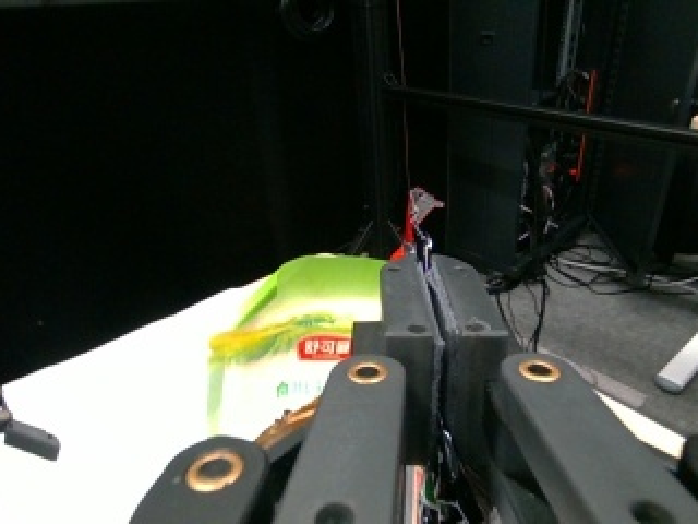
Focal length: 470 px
Which is nearer to the camera, would you say: the point at (221, 42) or the point at (70, 479)? Format: JSON
Answer: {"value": "point at (70, 479)"}
Distance from camera: which is greater, the point at (459, 169) or the point at (686, 389)? Format: JSON
Answer: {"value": "point at (459, 169)"}
The point at (600, 317) and the point at (57, 328): which one is nearer to the camera? Format: JSON
Answer: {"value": "point at (57, 328)"}
how far is the point at (70, 479) from the point at (459, 169) in real life
(in centimetres) Format: JSON
Answer: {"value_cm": 146}
What's the distance to the point at (321, 201) from the camera position (centimetres)? Format: JSON
Answer: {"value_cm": 157}
